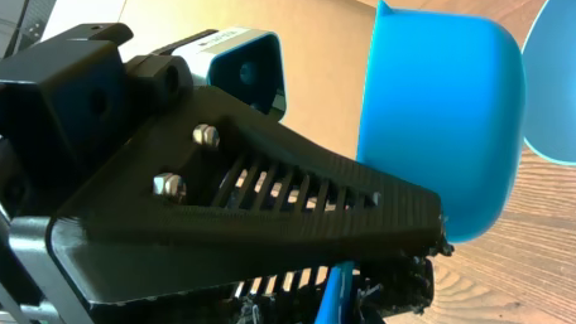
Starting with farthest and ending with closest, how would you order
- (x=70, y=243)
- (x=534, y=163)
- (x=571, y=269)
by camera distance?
1. (x=534, y=163)
2. (x=571, y=269)
3. (x=70, y=243)

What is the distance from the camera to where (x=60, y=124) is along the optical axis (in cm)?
8.5

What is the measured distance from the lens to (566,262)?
0.350 meters

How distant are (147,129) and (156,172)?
0.059 feet

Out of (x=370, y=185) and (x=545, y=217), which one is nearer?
(x=370, y=185)

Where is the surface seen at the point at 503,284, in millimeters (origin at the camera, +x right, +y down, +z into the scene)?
(232, 132, 424)

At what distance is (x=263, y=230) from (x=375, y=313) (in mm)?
28

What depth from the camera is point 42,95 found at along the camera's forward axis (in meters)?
0.082

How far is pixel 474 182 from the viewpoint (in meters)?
0.099

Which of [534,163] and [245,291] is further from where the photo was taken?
[534,163]

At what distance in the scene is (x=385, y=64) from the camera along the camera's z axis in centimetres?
11.1

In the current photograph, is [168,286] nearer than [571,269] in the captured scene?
Yes

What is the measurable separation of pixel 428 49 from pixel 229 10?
0.840 meters

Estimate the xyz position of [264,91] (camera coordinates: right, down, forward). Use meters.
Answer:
(-0.009, -0.030, 0.175)

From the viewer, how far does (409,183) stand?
97 mm

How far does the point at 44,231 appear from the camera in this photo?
7.6 cm

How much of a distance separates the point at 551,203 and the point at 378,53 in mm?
368

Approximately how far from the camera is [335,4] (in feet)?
2.979

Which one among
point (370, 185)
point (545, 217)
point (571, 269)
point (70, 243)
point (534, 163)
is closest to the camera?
point (70, 243)

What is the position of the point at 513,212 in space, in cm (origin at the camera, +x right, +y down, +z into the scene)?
(25.0, 5.6, 43.7)

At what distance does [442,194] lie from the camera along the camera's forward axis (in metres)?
0.099

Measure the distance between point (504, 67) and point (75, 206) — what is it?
107 millimetres

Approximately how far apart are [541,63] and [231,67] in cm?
29.4
